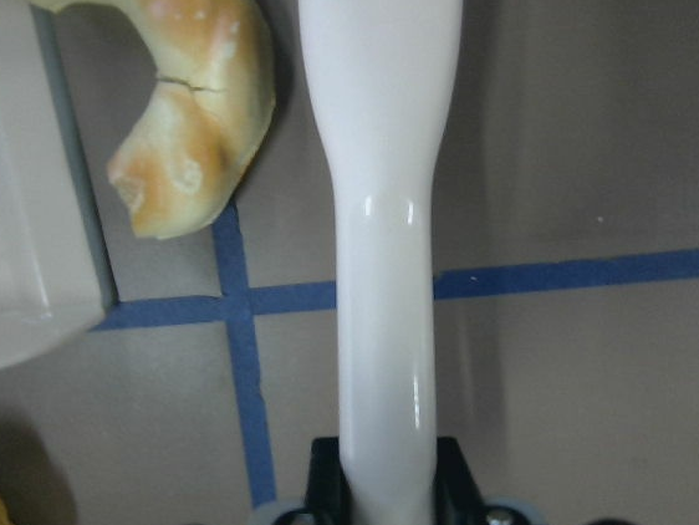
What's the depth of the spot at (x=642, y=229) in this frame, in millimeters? 189
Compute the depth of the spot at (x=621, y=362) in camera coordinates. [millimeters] 199
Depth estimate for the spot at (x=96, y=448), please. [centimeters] 21.0
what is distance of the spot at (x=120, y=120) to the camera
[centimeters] 18.4
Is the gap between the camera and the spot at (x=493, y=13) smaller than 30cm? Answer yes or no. yes
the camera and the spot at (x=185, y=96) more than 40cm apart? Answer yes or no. no
